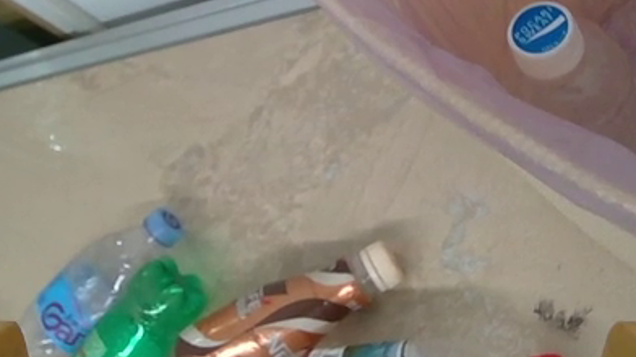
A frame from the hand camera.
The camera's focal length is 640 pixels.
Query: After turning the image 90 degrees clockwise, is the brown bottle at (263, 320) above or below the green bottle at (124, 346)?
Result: Below
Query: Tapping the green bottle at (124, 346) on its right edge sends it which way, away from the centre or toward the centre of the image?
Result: Away from the centre
